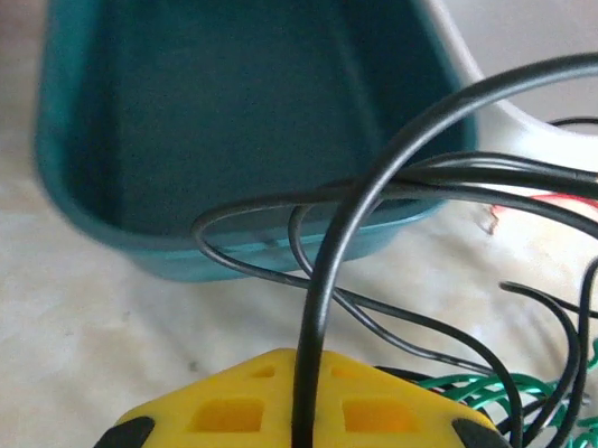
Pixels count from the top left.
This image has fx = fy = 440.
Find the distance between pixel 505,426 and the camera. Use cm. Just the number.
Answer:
16.2
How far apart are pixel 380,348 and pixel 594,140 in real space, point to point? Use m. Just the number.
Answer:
0.123
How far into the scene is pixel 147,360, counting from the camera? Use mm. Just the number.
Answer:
182
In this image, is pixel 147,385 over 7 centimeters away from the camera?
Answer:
yes
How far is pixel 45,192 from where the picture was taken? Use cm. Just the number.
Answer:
14.1
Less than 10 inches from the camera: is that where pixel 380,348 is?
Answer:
yes
